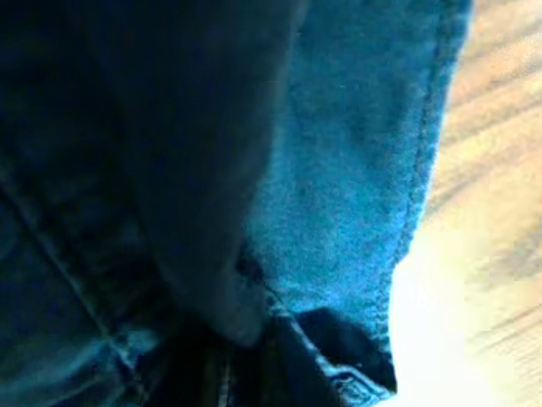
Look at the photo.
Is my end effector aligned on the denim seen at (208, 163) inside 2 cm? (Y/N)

N

